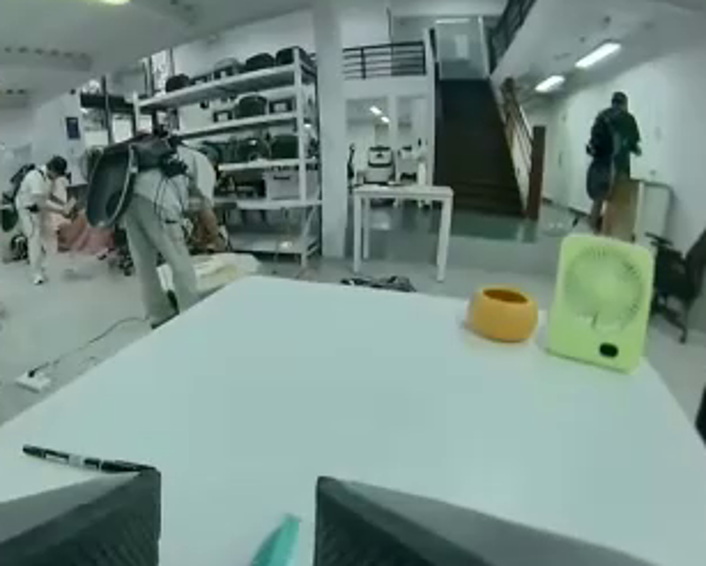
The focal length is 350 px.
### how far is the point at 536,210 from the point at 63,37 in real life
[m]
6.28 m.

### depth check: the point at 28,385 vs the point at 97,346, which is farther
The point at 97,346.

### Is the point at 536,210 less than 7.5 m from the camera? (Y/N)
Y.

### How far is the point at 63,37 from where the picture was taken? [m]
2.63 m.

